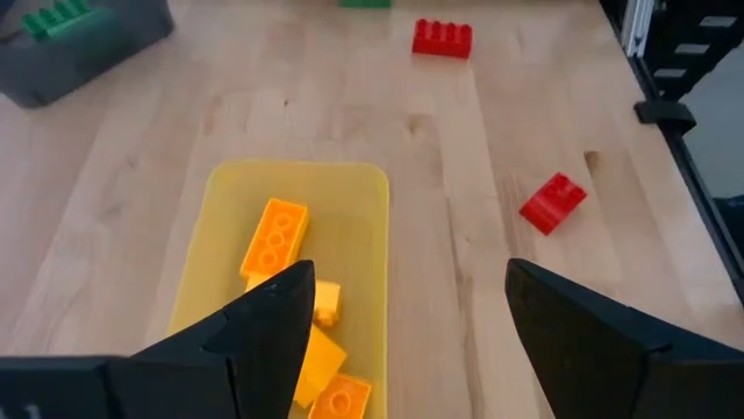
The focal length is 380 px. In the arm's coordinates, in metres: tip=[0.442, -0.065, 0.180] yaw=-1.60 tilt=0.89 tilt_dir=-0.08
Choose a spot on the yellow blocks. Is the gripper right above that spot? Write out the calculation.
Yellow blocks: at (277, 238)
Where the gripper would land: (375, 372)
Offset right in the image ≈ -0.076 m
Offset up in the image ≈ 0.091 m
Image right, in the arm's axes = (cos(yaw), sin(yaw)) = (cos(-1.60), sin(-1.60)) = (-0.029, -1.000)
Image up, in the arm's axes = (-sin(yaw), cos(yaw)) = (1.000, -0.029)
Move = offset right × image right + offset up × image up = -0.076 × (-0.029, -1.000) + 0.091 × (1.000, -0.029) = (0.093, 0.073) m
Goal = tip + move = (0.442, -0.065) + (0.093, 0.073) = (0.535, 0.008) m
Length of the move = √(0.093² + 0.073²) = 0.118 m
Lined up (within 0.02 m)? 0.118 ≥ 0.02, so no
